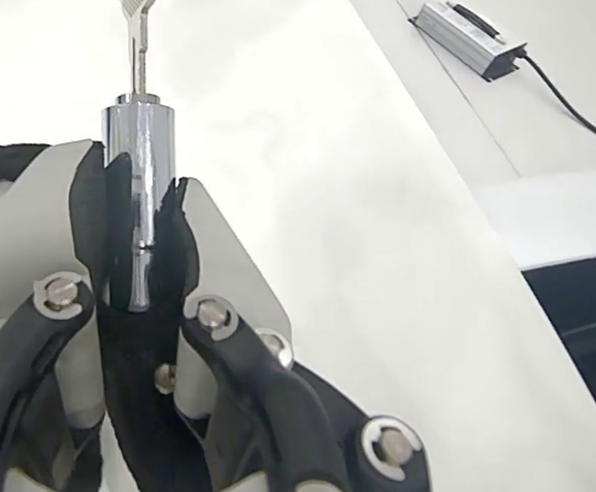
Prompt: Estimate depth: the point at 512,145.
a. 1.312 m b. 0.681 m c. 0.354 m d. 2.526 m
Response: a.

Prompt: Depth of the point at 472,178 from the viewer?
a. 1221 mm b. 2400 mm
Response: a.

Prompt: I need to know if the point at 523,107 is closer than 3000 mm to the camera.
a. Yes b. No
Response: a.

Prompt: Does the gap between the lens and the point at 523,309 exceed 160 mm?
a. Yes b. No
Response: a.

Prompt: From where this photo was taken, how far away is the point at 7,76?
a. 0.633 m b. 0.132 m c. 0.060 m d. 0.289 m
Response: d.

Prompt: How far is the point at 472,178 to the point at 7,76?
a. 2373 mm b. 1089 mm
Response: b.

